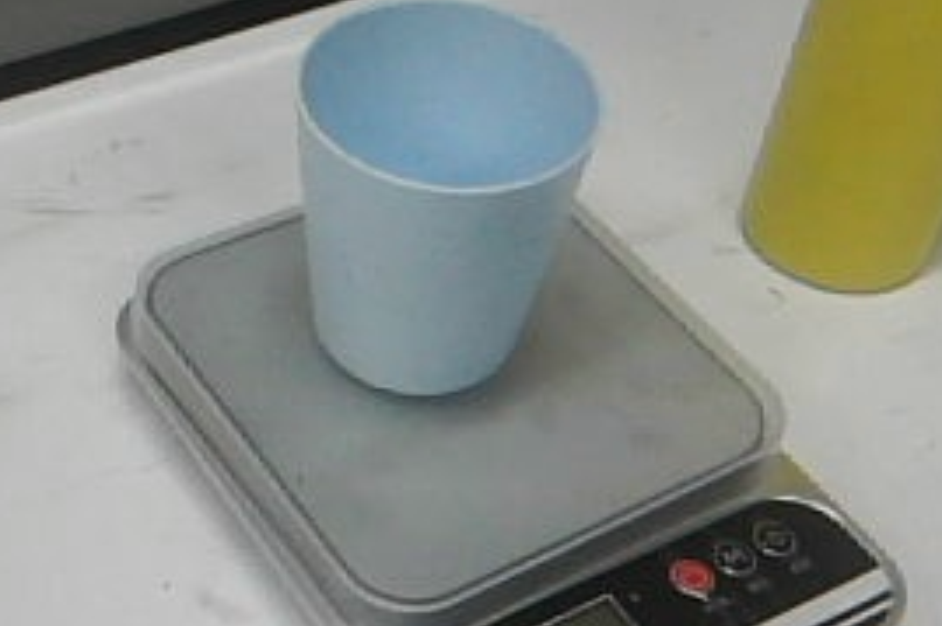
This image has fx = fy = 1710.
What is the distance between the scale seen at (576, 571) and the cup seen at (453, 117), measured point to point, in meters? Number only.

0.124

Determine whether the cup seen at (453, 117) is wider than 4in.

no

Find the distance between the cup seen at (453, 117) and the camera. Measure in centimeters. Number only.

45.2

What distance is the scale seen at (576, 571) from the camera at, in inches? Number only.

17.5

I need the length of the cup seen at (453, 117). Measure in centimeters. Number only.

10.0

